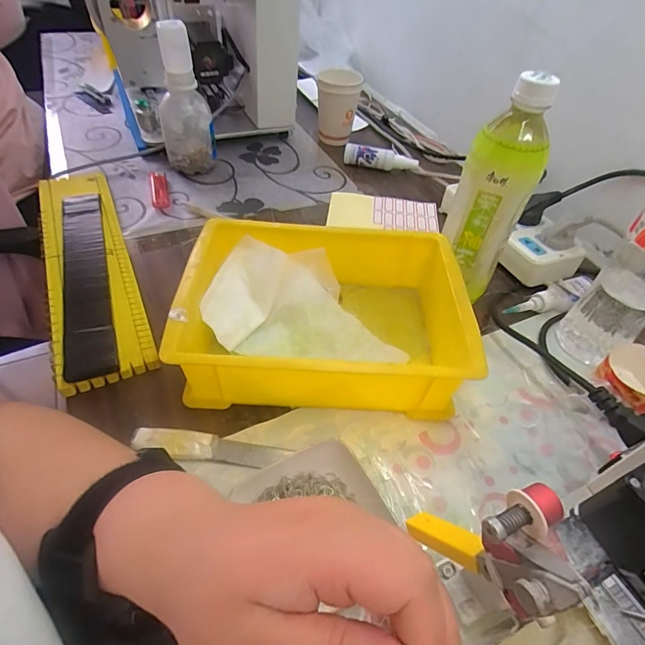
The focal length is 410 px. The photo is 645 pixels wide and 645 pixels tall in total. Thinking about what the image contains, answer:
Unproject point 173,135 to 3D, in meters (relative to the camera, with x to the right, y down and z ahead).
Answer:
(-0.202, -0.254, 0.555)

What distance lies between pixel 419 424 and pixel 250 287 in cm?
20.2

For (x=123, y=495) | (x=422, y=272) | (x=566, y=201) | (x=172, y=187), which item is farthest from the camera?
(x=172, y=187)

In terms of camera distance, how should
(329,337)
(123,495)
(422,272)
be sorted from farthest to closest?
(422,272), (329,337), (123,495)

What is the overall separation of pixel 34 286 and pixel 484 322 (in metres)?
0.63

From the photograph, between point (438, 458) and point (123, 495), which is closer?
point (123, 495)

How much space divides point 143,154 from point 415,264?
440 mm

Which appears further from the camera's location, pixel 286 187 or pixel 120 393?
pixel 286 187

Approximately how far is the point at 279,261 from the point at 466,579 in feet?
0.97

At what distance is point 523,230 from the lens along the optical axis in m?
0.49

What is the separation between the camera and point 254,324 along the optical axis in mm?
390

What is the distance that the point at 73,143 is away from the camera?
627 millimetres

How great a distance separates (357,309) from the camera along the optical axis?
439 mm

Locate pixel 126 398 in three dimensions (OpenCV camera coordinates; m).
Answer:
(-0.170, 0.066, 0.355)

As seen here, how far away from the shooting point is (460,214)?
381 millimetres

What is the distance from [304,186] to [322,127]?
14.2cm

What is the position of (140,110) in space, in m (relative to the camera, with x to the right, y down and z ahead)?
(-0.274, -0.317, 0.613)

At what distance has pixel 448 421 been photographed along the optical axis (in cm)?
35.1

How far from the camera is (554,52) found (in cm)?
49.9

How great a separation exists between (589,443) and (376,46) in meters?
0.85

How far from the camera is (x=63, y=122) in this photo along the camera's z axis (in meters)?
0.66

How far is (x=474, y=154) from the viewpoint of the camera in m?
0.35

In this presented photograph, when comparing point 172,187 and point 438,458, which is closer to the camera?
point 438,458
